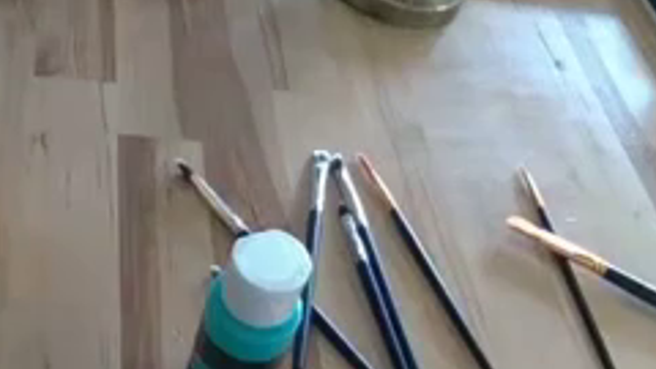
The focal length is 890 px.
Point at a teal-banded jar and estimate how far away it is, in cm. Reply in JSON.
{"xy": [261, 282], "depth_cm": 28.5}
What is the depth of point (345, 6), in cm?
57.4
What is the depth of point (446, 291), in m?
0.431
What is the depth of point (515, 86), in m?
0.559
